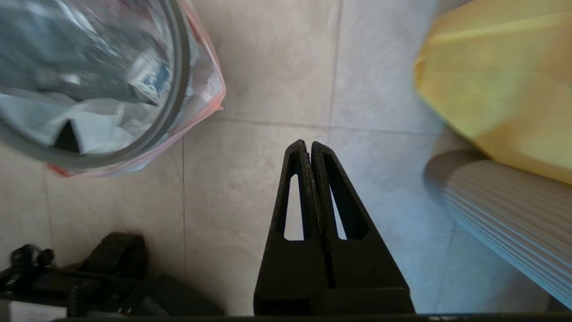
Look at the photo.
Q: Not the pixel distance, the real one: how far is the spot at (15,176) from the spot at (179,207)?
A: 361 millimetres
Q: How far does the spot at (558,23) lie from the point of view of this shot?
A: 319 millimetres
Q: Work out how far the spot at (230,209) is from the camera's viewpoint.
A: 632 millimetres
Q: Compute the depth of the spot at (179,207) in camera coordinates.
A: 633 millimetres
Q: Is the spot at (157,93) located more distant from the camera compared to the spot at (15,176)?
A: no
